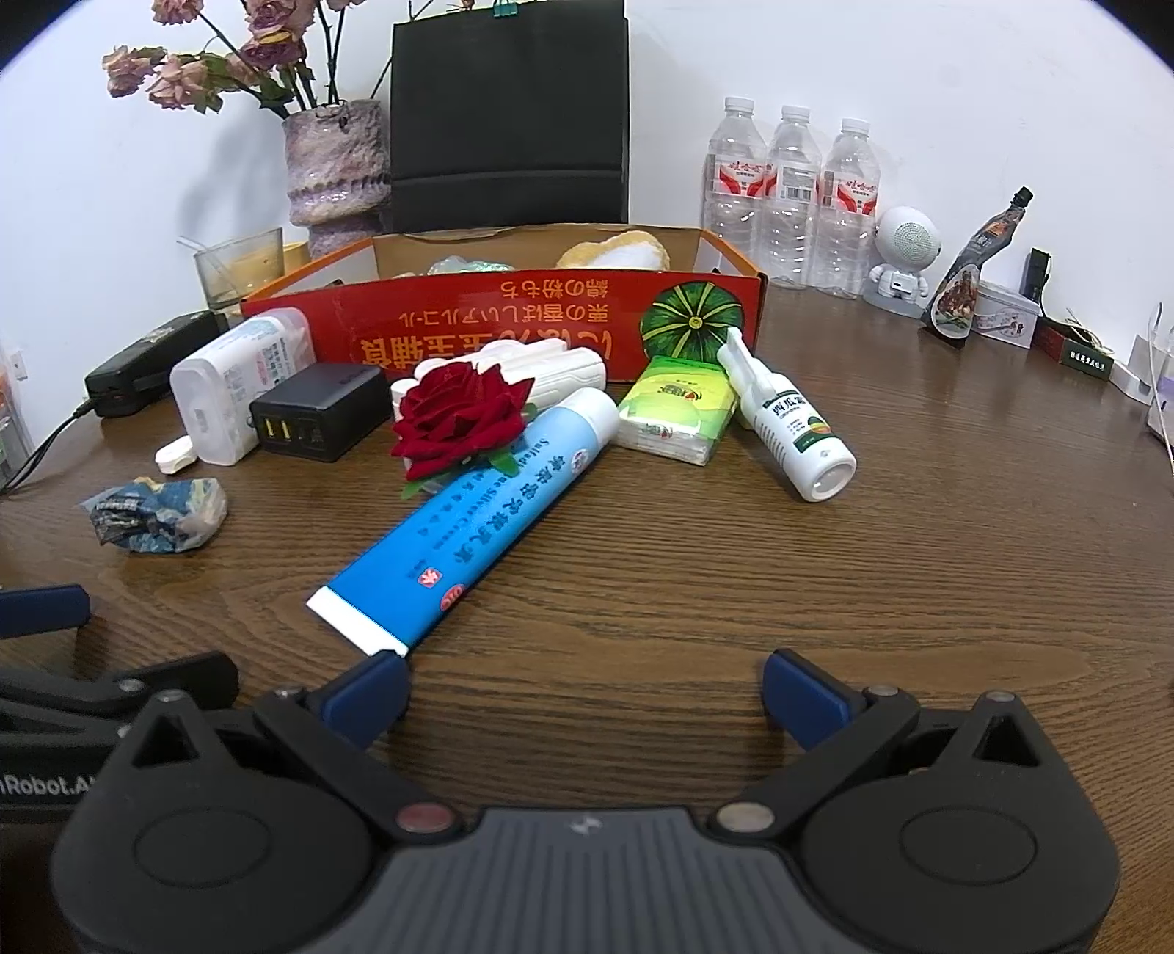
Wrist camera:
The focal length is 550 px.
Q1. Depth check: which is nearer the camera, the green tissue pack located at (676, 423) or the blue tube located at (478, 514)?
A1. blue tube

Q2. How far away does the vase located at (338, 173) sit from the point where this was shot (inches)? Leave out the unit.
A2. 18.6

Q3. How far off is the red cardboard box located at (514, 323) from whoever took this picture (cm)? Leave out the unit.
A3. 29.1

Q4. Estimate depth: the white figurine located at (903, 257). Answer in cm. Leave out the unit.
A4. 50.3

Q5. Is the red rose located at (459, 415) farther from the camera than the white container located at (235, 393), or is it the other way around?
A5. white container

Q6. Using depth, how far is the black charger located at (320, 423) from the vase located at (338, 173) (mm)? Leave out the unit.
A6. 449

